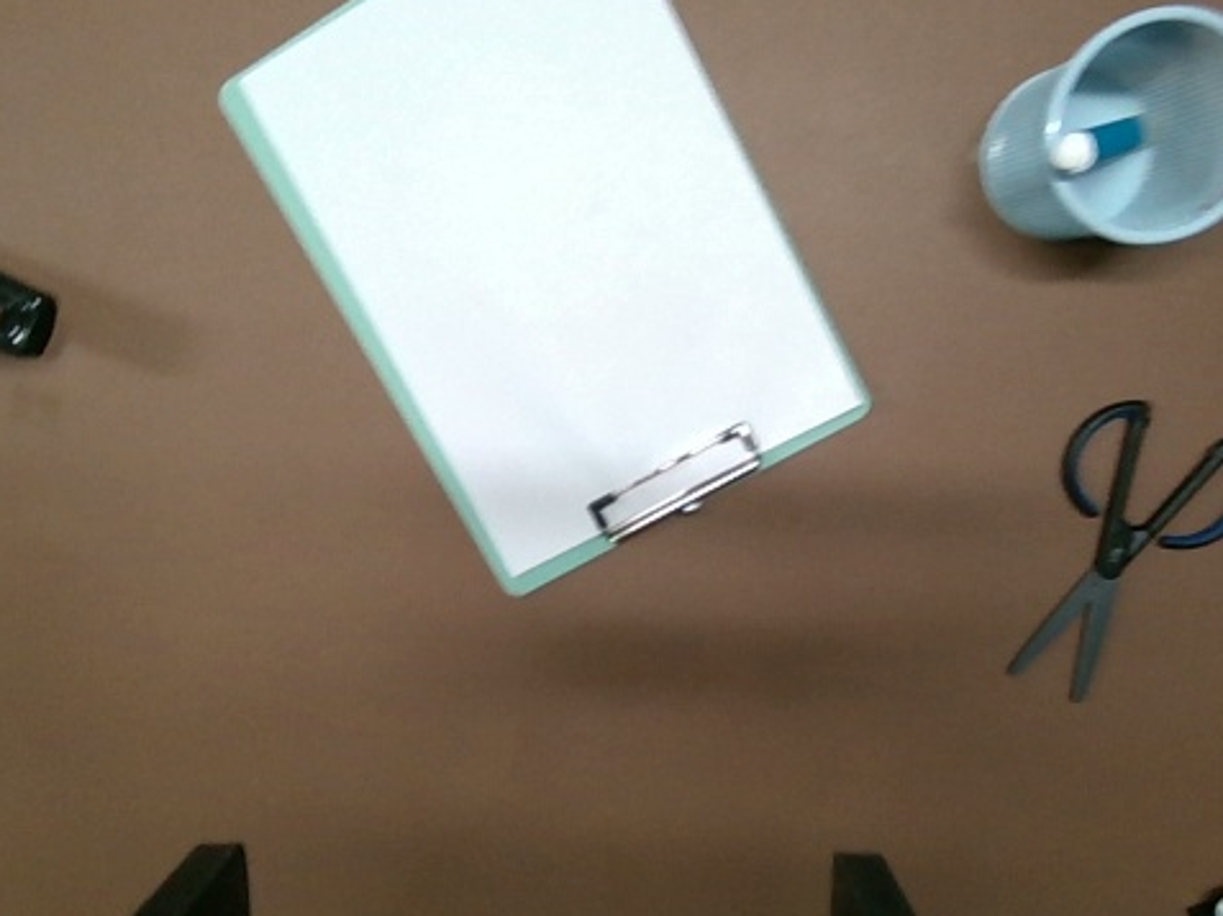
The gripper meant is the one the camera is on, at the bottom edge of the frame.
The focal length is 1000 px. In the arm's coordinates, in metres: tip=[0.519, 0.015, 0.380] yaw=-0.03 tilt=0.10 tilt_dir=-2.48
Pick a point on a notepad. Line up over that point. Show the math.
Notepad: at (501, 162)
Spot straight below the gripper: (642, 499)
Gap right in the picture: about -0.071 m
Gap up in the picture: about 0.175 m
Picture right, in the arm's axes = (cos(yaw), sin(yaw)) = (cos(-0.03), sin(-0.03)) = (1.000, -0.030)
Picture up, in the arm's axes = (-sin(yaw), cos(yaw)) = (0.030, 1.000)
Move = gap right * picture right + gap up * picture up = -0.071 * (1.000, -0.030) + 0.175 * (0.030, 1.000) = (-0.066, 0.177) m
Target = tip + move = (0.519, 0.015) + (-0.066, 0.177) = (0.453, 0.192) m
Length of the move = sqrt((-0.066)^2 + 0.177^2) = 0.189 m
Lined up before the move (within 0.02 m)? 0.189 >= 0.02, so no
